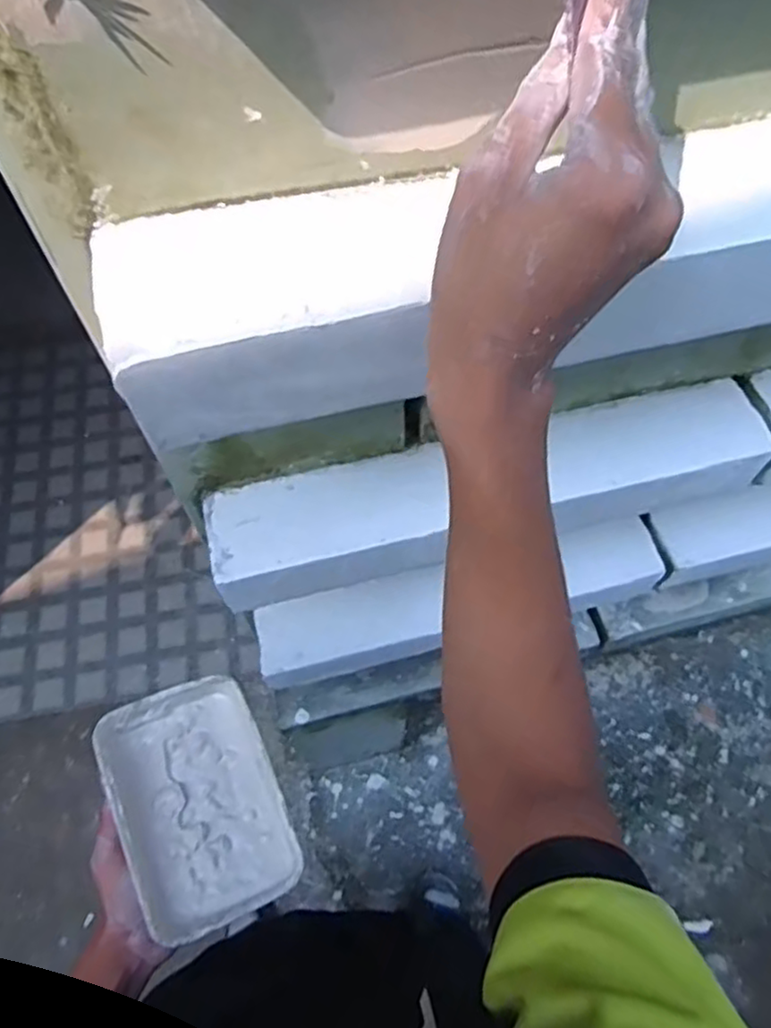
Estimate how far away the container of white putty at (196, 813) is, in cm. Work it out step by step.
Edge pixels: (157, 693), (234, 922)
Real span ~ 18.3 cm
Apparent span = sqrt((234 - 157)**2 + (922 - 693)**2) = 242 px
Focal length ~ 680 px
Depth = focal length * real span / apparent span = 680 * 18.3 / 242 = 51.4 cm
